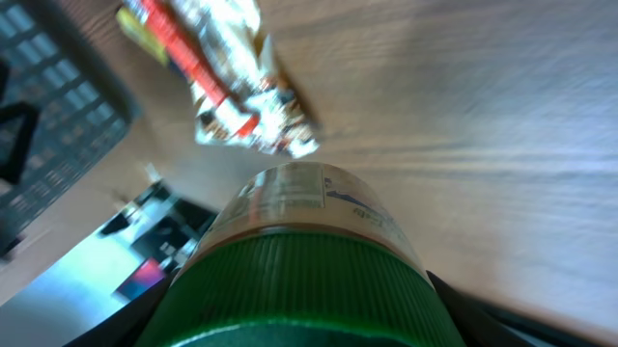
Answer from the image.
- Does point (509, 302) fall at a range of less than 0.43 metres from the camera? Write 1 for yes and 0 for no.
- 1
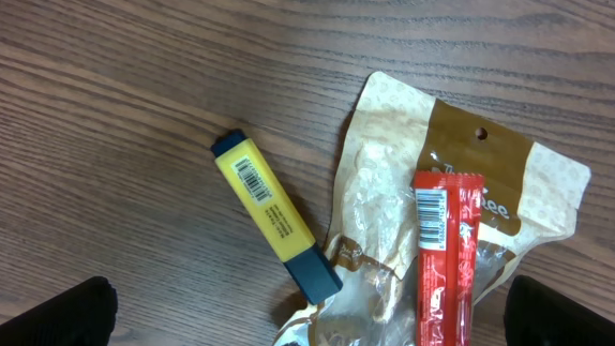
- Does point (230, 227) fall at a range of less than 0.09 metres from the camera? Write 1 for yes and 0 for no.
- 0
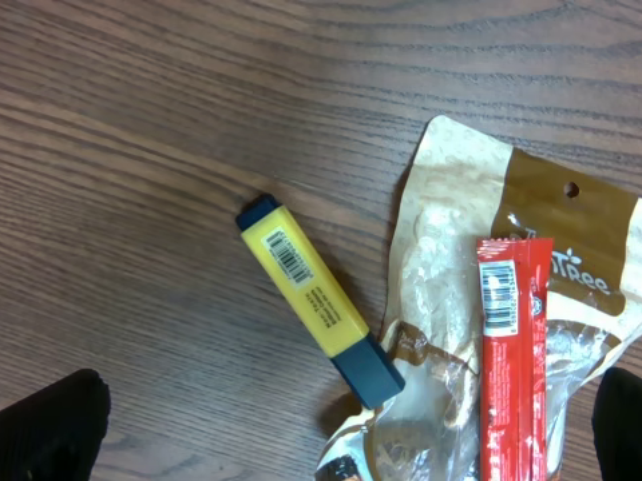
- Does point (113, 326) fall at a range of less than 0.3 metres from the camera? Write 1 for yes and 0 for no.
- 1
